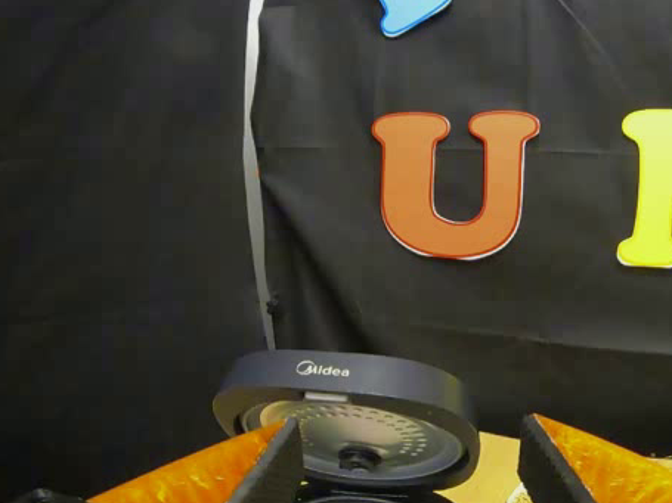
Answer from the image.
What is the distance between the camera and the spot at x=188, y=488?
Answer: The estimated depth of the spot at x=188, y=488 from the camera is 105 mm.
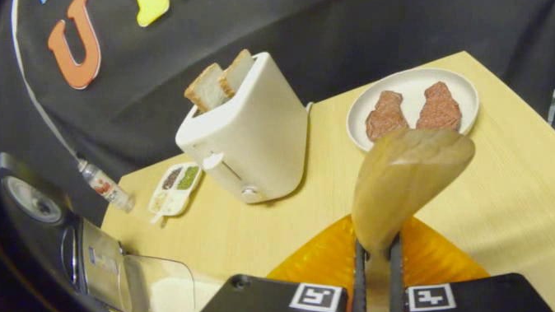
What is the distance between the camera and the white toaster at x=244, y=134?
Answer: The estimated depth of the white toaster at x=244, y=134 from the camera is 340 mm.
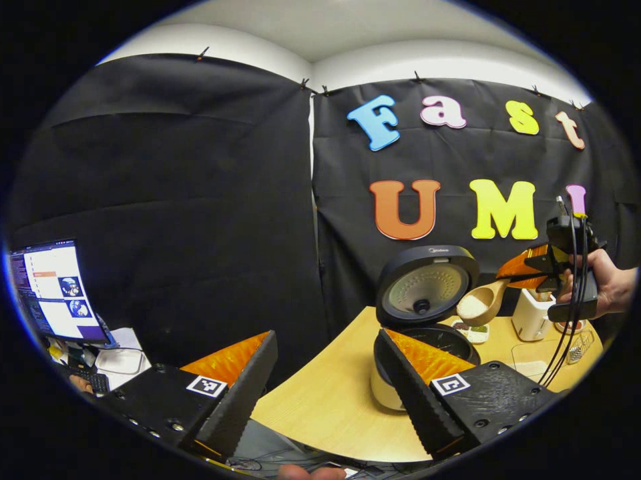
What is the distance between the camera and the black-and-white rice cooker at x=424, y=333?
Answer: The estimated depth of the black-and-white rice cooker at x=424, y=333 from the camera is 406 mm.
